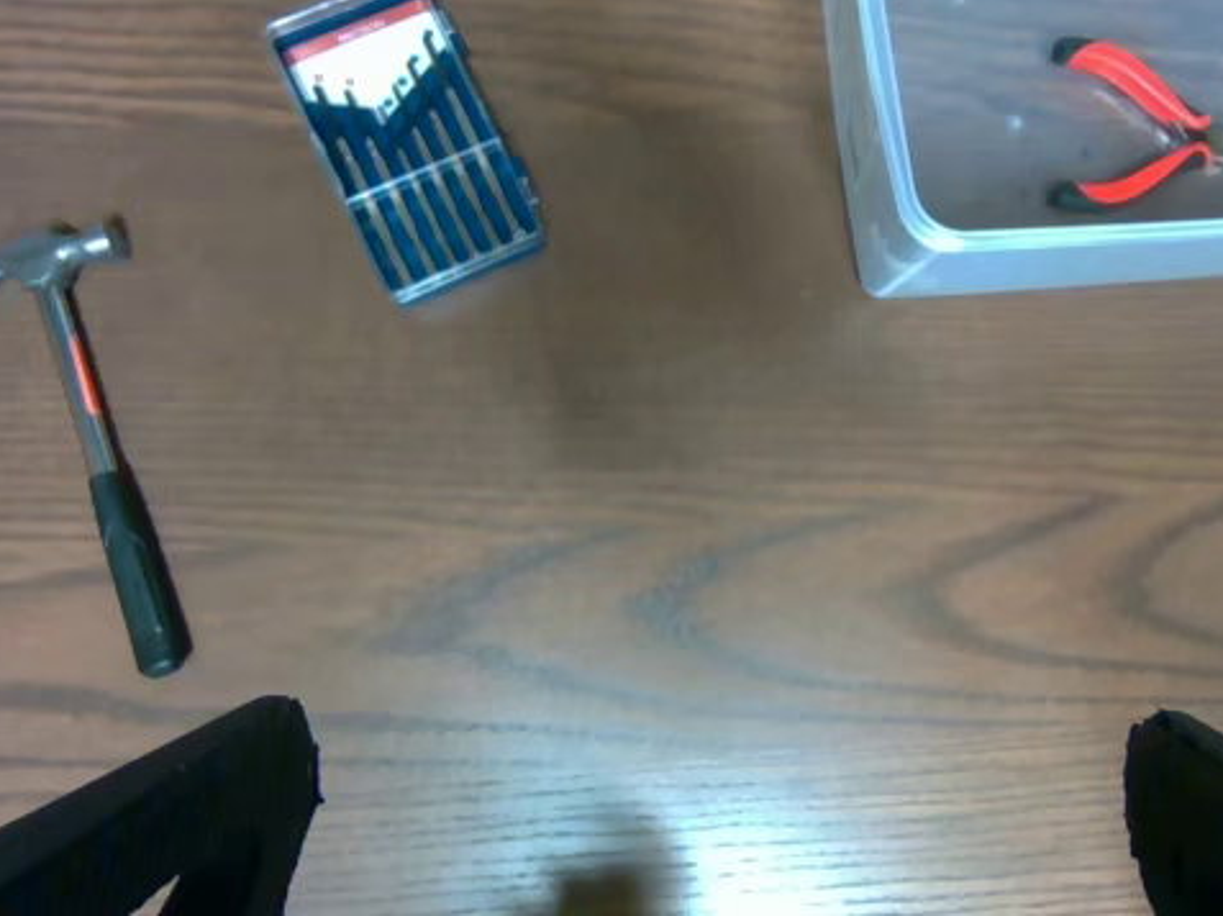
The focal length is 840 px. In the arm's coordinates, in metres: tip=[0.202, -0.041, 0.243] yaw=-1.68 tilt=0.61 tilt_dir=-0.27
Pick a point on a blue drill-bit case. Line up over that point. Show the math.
Blue drill-bit case: pixel (429, 175)
Spot straight below the gripper: (651, 625)
Gap right in the image ≈ -0.097 m
Gap up in the image ≈ 0.185 m
Image right, in the arm's axes = (cos(yaw), sin(yaw)) = (cos(-1.68), sin(-1.68)) = (-0.109, -0.994)
Image up, in the arm's axes = (-sin(yaw), cos(yaw)) = (0.994, -0.109)
Move = gap right × image right + gap up × image up = -0.097 × (-0.109, -0.994) + 0.185 × (0.994, -0.109) = (0.194, 0.076) m
Goal = tip + move = (0.202, -0.041) + (0.194, 0.076) = (0.396, 0.035) m
Length of the move = √(0.194² + 0.076²) = 0.208 m
Already lined up (within 0.02 m)? 0.208 ≥ 0.02, so no
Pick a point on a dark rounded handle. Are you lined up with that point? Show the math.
Dark rounded handle: pixel (157, 624)
Spot straight below the gripper: (651, 625)
Gap right in the image ≈ -0.190 m
Gap up in the image ≈ -0.001 m
Image right, in the arm's axes = (cos(yaw), sin(yaw)) = (cos(-1.68), sin(-1.68)) = (-0.109, -0.994)
Image up, in the arm's axes = (-sin(yaw), cos(yaw)) = (0.994, -0.109)
Move = gap right × image right + gap up × image up = -0.190 × (-0.109, -0.994) + (-0.001) × (0.994, -0.109) = (0.020, 0.189) m
Goal = tip + move = (0.202, -0.041) + (0.020, 0.189) = (0.222, 0.148) m
Length of the move = √(0.020² + 0.189²) = 0.190 m
Lined up (within 0.02 m)? 0.190 ≥ 0.02, so no
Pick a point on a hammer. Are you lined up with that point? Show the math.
Hammer: pixel (42, 260)
Spot straight below the gripper: (651, 625)
Gap right in the image ≈ -0.248 m
Gap up in the image ≈ 0.143 m
Image right, in the arm's axes = (cos(yaw), sin(yaw)) = (cos(-1.68), sin(-1.68)) = (-0.109, -0.994)
Image up, in the arm's axes = (-sin(yaw), cos(yaw)) = (0.994, -0.109)
Move = gap right × image right + gap up × image up = -0.248 × (-0.109, -0.994) + 0.143 × (0.994, -0.109) = (0.169, 0.231) m
Goal = tip + move = (0.202, -0.041) + (0.169, 0.231) = (0.371, 0.190) m
Length of the move = √(0.169² + 0.231²) = 0.286 m
Lined up (within 0.02 m)? 0.286 ≥ 0.02, so no
